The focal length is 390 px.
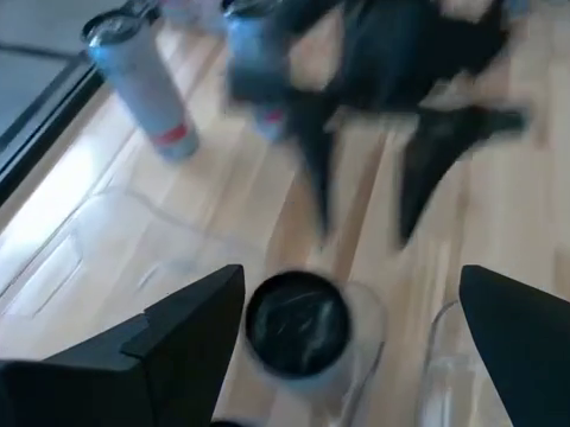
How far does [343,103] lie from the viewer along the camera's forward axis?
215mm

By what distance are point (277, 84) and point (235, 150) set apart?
27.1 centimetres

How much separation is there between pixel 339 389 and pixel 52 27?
2865mm

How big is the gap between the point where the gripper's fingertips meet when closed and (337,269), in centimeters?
26.6

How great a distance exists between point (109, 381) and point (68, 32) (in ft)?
9.45

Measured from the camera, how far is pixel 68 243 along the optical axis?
436 mm

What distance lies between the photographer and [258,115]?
1.430 ft

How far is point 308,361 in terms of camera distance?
180 millimetres

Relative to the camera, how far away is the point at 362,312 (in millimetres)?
344

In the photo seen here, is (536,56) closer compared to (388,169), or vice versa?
(388,169)

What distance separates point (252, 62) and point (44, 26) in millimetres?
2718

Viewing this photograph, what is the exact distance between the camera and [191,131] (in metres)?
0.46

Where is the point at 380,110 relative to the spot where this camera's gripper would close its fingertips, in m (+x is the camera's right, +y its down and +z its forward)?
(0.035, -0.080, 0.113)

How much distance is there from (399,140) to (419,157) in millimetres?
229

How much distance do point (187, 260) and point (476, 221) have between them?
0.974 ft

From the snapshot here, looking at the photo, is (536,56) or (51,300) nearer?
(51,300)

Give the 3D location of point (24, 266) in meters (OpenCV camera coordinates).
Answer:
(-0.272, 0.056, 0.429)

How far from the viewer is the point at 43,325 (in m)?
0.39

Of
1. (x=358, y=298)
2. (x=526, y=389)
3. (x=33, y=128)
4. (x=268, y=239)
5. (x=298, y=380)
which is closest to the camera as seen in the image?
(x=526, y=389)

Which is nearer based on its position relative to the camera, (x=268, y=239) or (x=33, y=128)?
(x=268, y=239)

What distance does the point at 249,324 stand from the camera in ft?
0.63

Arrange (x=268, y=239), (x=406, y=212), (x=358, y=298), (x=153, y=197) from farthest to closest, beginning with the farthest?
(x=153, y=197) > (x=268, y=239) > (x=358, y=298) > (x=406, y=212)

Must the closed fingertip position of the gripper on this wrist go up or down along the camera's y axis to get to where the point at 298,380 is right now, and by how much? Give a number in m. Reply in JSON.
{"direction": "down", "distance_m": 0.058}

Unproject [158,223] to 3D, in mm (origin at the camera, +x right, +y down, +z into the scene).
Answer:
(-136, 11, 432)

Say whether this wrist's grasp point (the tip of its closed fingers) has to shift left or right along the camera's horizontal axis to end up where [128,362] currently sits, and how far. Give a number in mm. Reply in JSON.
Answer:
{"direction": "left", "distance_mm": 44}

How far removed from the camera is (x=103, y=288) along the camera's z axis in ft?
1.31

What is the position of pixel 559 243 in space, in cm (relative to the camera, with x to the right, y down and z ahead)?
(26.6, 2.9, 34.5)
